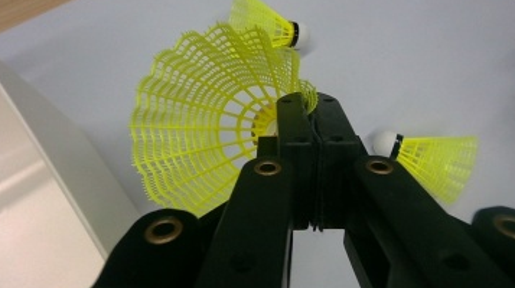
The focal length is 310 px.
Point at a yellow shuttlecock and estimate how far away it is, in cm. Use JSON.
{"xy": [251, 13], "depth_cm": 28.1}
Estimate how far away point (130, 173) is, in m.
0.267
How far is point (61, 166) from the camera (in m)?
0.133
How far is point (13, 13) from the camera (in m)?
0.321
